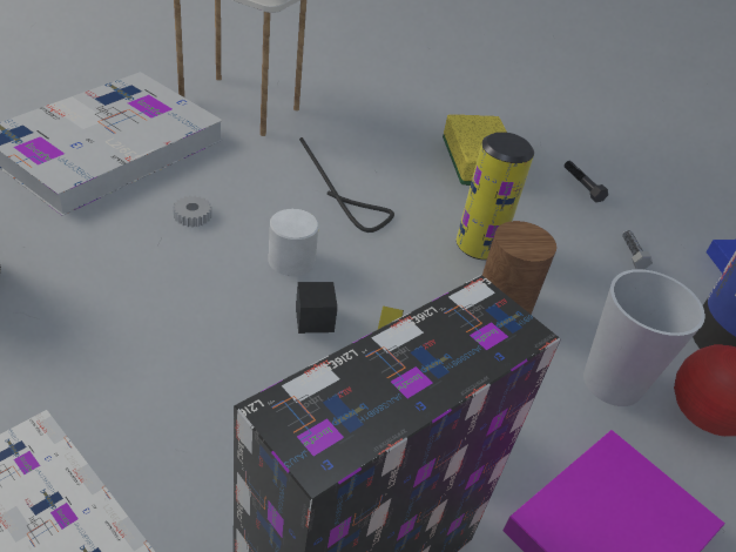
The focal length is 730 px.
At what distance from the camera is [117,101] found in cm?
89.4

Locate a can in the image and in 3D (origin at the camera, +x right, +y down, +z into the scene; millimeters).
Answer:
(493, 190), at (126, -86, 737)

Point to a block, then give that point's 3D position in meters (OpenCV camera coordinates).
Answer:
[316, 307], at (-0.047, 0.028, 0.669)

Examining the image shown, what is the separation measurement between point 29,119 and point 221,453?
49.6 centimetres

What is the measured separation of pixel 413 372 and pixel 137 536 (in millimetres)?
279

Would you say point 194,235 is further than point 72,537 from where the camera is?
Yes

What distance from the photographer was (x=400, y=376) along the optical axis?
368 millimetres

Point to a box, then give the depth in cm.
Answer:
(612, 511), 56.2 cm

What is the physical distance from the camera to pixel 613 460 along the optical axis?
597 mm

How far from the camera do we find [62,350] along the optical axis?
0.639 m

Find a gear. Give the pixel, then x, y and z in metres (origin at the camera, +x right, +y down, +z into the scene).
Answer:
(191, 210), at (-0.193, -0.071, 0.801)

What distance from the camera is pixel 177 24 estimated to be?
892 mm

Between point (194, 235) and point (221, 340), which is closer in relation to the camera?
point (221, 340)

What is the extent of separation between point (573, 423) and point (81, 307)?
18.12 inches

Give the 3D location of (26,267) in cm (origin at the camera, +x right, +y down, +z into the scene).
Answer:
(-33.1, -0.9, 70.8)

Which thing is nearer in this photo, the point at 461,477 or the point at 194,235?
the point at 461,477

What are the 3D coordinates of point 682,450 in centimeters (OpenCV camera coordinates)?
(27.6, 15.3, 64.3)

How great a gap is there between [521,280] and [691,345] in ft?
0.668

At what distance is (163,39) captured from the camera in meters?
1.091

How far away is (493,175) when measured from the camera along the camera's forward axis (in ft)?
2.386

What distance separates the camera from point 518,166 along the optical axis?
0.717 metres
